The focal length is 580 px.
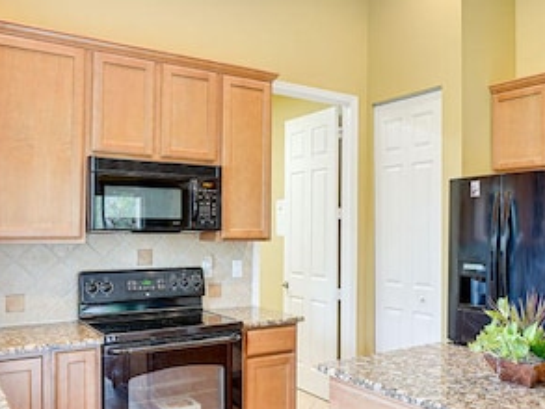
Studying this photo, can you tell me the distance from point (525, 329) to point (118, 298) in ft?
7.73

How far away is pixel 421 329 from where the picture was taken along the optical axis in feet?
12.6

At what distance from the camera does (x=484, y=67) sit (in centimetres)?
385

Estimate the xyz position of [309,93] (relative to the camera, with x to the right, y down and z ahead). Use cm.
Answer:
(29, -81, 428)

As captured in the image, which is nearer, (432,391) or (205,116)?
(432,391)

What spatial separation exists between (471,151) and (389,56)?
1048 millimetres

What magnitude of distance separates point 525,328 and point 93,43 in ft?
8.33

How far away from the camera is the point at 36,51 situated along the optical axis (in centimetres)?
306

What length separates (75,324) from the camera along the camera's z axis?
10.7 ft

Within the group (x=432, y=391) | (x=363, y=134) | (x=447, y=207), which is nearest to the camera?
(x=432, y=391)

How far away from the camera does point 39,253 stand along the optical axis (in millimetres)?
3308

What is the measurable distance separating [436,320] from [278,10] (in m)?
2.43

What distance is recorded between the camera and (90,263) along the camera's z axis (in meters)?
3.44

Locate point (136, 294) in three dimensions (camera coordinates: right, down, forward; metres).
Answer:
(-0.77, 0.53, 3.47)

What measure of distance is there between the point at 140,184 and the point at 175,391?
111cm

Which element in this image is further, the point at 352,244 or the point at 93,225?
the point at 352,244

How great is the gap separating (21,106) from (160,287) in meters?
1.23

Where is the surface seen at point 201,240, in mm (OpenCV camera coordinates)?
(-427, 234, 3718)

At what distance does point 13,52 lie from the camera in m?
3.01

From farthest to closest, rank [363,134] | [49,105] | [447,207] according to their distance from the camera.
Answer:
[363,134], [447,207], [49,105]

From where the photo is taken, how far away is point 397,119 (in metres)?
4.25

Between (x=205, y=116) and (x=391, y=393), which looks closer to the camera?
(x=391, y=393)

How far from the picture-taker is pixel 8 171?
2.97 meters
